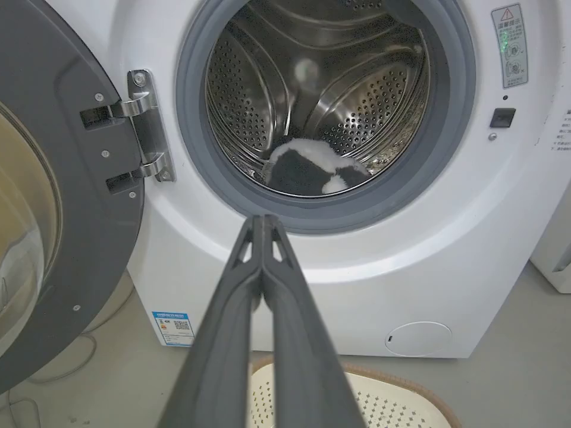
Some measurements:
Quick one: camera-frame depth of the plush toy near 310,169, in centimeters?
56.1 cm

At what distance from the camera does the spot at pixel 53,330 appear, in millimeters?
327 mm

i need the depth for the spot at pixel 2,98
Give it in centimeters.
22.0 cm

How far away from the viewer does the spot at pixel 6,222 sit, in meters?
0.201 m

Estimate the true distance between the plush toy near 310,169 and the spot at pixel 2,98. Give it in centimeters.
44.4 cm

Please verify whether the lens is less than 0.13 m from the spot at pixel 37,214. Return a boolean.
false

